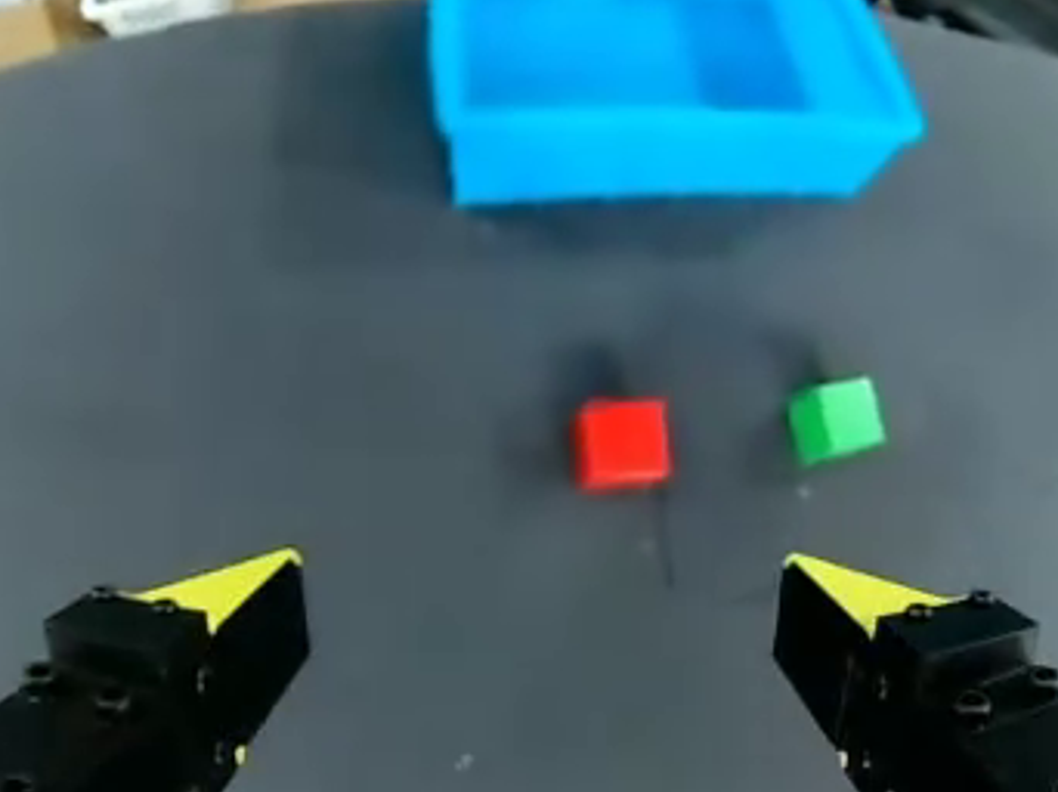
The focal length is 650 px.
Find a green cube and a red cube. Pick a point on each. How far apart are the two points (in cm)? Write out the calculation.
Green cube: at (833, 419), depth ≈ 25.7 cm
Red cube: at (620, 434), depth ≈ 24.4 cm
Gap across the image ≈ 9.5 cm
Depth gap = 25.7 - 24.4 = 1.3 cm
Distance = sqrt(gap across the image^2 + depth gap^2) = sqrt(9.5^2 + 1.3^2) = 9.6 cm
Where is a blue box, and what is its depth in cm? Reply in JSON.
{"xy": [632, 44], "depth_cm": 35.0}
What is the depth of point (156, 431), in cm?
24.6
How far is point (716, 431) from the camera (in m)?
0.279
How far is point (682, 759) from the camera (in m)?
0.228
